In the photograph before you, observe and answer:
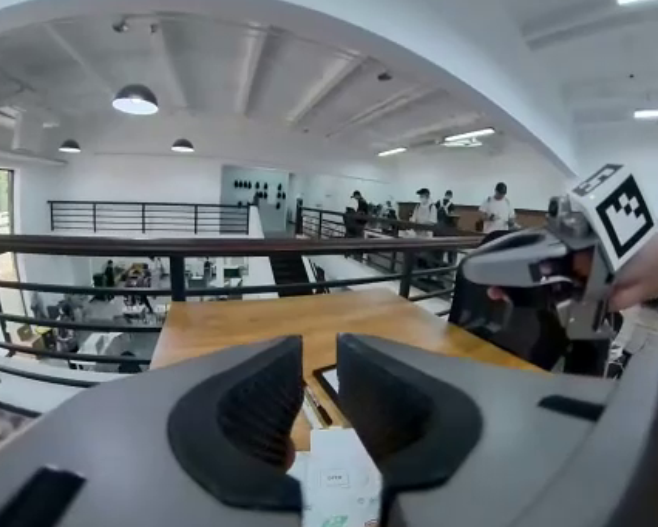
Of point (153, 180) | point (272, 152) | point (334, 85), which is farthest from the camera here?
point (272, 152)

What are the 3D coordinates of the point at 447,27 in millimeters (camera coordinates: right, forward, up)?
(987, 1173, 1841)

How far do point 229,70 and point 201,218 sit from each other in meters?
4.155

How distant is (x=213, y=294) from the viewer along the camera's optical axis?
0.998m

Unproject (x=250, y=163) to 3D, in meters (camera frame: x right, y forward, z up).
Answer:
(-2.325, 6.242, 2.946)

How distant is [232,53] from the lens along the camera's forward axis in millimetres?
2819

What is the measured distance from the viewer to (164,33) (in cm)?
196.0

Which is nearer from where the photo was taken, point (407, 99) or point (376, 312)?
point (376, 312)

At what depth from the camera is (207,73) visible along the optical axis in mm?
3334

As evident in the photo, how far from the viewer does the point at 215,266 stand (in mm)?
6776

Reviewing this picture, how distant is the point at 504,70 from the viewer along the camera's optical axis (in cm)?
160.6

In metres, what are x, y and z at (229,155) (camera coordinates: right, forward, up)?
(-2.893, 5.895, 3.072)

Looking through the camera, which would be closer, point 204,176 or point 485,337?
point 485,337

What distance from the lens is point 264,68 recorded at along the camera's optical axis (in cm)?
342.9

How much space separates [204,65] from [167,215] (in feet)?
13.607

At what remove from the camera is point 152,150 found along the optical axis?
4730mm

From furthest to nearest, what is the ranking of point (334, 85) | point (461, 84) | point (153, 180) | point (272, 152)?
point (272, 152)
point (153, 180)
point (334, 85)
point (461, 84)

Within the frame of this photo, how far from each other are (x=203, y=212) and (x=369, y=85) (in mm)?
5550

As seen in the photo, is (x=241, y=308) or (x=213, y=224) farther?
(x=213, y=224)

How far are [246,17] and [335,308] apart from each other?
1.547 meters

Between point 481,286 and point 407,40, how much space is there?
4.867 feet

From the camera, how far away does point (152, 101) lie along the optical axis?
170.8 centimetres

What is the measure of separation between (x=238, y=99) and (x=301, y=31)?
498.3cm
